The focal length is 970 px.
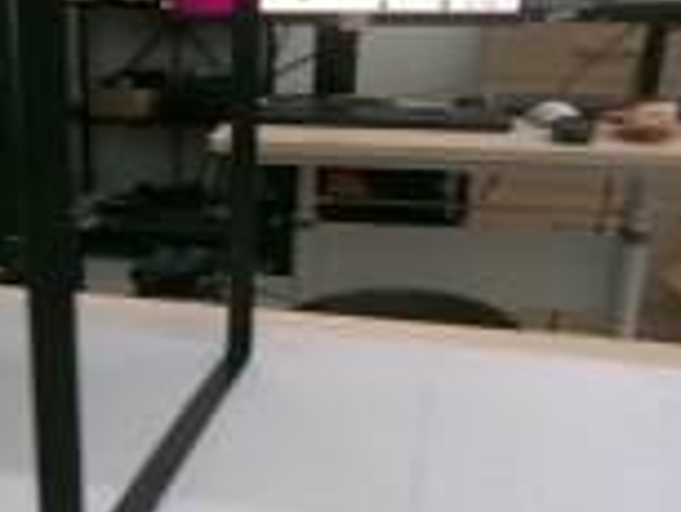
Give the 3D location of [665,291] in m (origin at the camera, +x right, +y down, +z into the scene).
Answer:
(0.742, 0.090, 2.362)

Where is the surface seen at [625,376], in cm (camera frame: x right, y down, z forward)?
(11.9, 5.2, 42.7)

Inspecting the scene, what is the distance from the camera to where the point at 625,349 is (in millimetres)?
490

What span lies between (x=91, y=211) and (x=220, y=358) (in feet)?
9.592

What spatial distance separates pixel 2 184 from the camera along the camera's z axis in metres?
2.552

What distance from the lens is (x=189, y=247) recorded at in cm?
308.3

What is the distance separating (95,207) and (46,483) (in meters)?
3.144

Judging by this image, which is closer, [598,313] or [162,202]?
[598,313]

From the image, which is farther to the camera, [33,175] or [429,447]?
[429,447]

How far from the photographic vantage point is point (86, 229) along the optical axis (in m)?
3.170

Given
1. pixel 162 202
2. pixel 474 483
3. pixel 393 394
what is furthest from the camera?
pixel 162 202

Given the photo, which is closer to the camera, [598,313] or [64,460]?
[64,460]

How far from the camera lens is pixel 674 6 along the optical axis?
165.0 cm

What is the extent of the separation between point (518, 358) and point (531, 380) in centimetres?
2.4

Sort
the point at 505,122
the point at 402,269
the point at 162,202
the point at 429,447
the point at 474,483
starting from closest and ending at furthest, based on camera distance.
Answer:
the point at 474,483 < the point at 429,447 < the point at 505,122 < the point at 402,269 < the point at 162,202

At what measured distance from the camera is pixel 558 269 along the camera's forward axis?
1.830m

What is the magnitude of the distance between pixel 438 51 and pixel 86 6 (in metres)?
1.129

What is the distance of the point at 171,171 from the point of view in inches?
134.94

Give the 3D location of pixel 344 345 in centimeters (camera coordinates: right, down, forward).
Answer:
(0.1, 4.1, 44.4)

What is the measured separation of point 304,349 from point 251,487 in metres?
0.135

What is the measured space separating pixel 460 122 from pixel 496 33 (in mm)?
1048

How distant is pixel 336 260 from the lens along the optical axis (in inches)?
72.09

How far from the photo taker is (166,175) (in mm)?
3433
